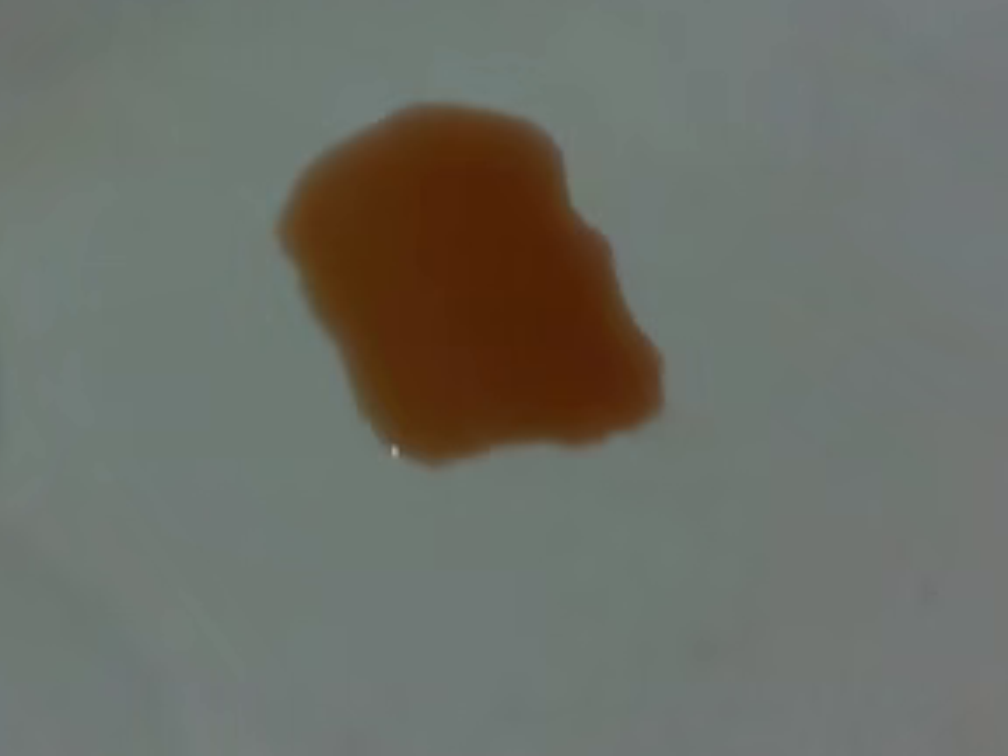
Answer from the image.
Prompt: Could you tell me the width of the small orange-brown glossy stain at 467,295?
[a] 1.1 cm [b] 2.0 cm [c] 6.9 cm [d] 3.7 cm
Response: d

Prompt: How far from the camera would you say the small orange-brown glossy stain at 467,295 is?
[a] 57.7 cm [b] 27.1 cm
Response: b

